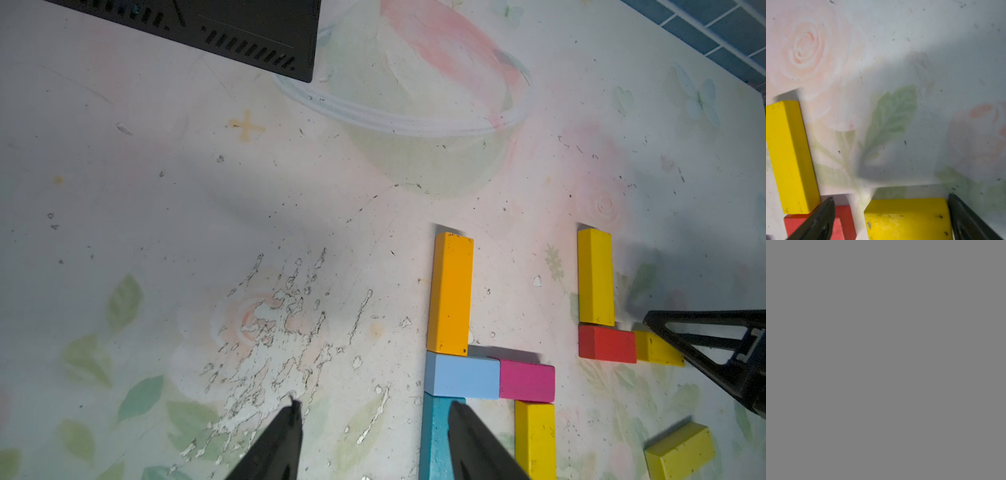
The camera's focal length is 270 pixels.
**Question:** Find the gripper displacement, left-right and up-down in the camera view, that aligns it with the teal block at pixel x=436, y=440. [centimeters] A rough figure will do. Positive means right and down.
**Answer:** 4, 12

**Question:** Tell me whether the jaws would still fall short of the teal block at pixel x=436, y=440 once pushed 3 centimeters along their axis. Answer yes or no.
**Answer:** yes

